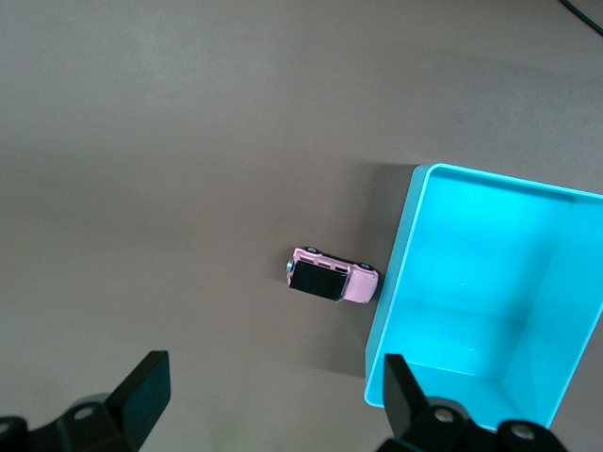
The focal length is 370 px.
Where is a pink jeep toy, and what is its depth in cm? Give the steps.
Location: (317, 273)
Edges: (288, 263), (375, 289)
Size in pixels = √((375 − 288)² + (289 − 263)²) = 91 px
Actual size ≈ 12.1 cm
Distance = focal length × actual size / size in pixels = 370 × 12.1 / 91 = 49.2 cm
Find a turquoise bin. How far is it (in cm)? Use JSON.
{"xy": [491, 301], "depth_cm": 50.5}
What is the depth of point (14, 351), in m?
0.579
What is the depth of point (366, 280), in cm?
47.8
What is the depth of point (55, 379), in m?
0.588
